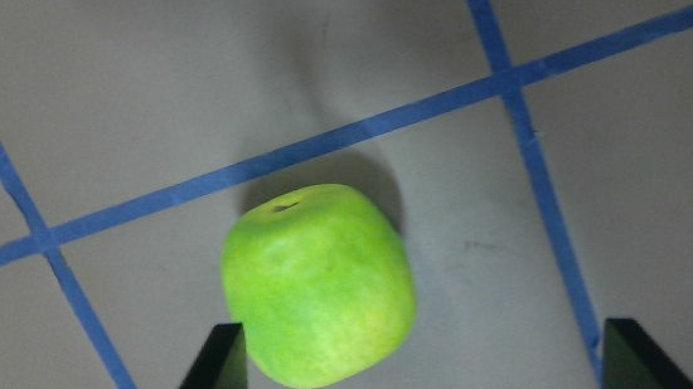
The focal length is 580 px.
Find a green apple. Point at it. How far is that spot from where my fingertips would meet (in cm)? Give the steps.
Where the fingertips would meet: pixel (420, 333), depth ≈ 16.0 cm
Green apple: pixel (319, 292), depth ≈ 21.3 cm
Ahead = object depth − fingertip depth = 21.3 − 16.0 = 5.3 cm
Right of the fingertips ≈ -3.3 cm
Down from the fingertips ≈ 0.4 cm
Total distance = √(ahead² + right² + down²) = √(5.3² + (-3.3)² + 0.4²) = 6.3 cm
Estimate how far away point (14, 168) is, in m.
0.262
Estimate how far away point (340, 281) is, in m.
0.216
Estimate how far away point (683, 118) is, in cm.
25.8
